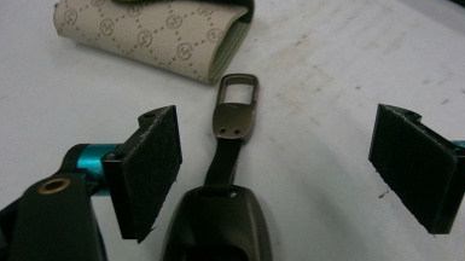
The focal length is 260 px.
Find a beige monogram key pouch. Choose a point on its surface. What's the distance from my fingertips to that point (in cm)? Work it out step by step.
Where the fingertips would meet: at (275, 150), depth ≈ 11.2 cm
Beige monogram key pouch: at (176, 29), depth ≈ 13.3 cm
Ahead = object depth − fingertip depth = 13.3 − 11.2 = 2.1 cm
Right of the fingertips ≈ -4.8 cm
Down from the fingertips ≈ -6.0 cm
Straight-line distance = √(ahead² + right² + down²) = √(2.1² + (-4.8)² + (-6.0)²) = 8.0 cm
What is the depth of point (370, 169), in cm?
11.8
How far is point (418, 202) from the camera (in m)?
0.073
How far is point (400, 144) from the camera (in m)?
0.080
